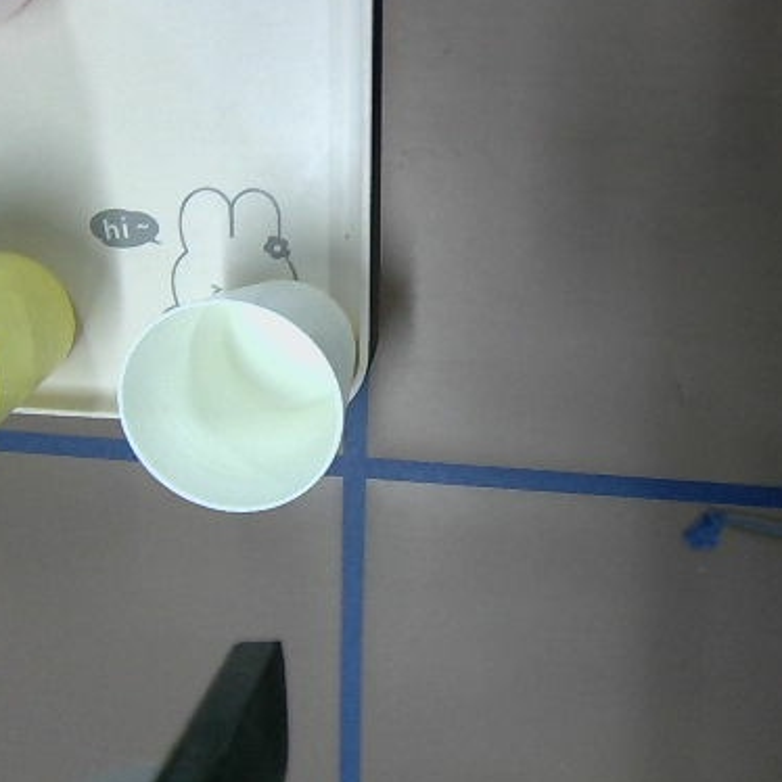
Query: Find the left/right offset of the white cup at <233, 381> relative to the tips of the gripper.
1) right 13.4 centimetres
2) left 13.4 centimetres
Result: 2) left 13.4 centimetres
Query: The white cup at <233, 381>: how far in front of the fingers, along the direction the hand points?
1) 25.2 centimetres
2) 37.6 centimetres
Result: 1) 25.2 centimetres
